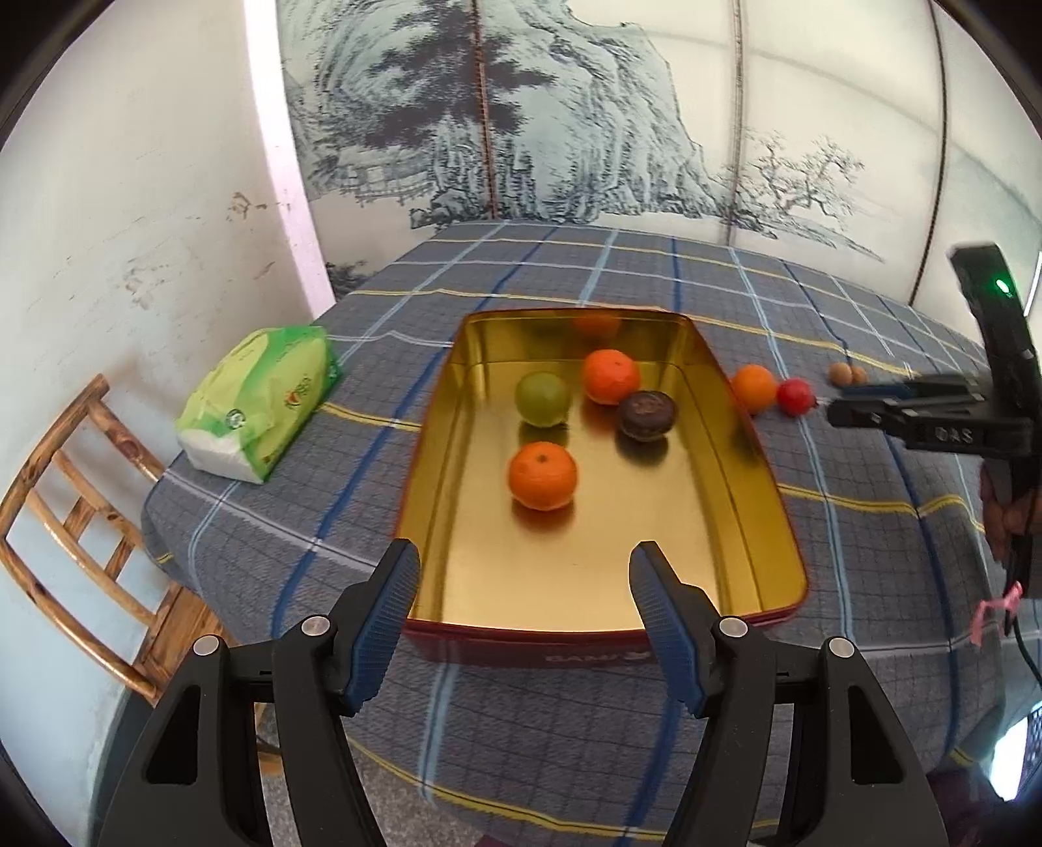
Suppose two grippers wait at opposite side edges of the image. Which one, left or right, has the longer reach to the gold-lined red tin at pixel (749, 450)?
left
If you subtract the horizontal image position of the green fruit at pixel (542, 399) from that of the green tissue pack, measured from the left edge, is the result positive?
no
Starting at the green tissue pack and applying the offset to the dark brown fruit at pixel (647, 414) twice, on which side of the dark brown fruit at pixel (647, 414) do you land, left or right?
right
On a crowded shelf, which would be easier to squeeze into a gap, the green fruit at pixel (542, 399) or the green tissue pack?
the green fruit
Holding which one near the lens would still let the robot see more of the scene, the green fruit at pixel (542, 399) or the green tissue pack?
the green fruit
